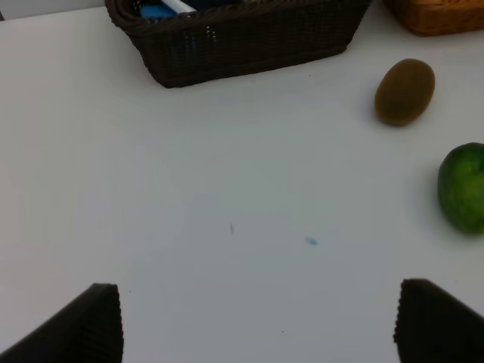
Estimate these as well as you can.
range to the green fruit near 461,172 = 38.6 cm
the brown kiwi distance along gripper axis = 36.2 cm
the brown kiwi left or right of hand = Right
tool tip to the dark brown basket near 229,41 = 39.7 cm
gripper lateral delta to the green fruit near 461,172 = Right by 17.8 cm
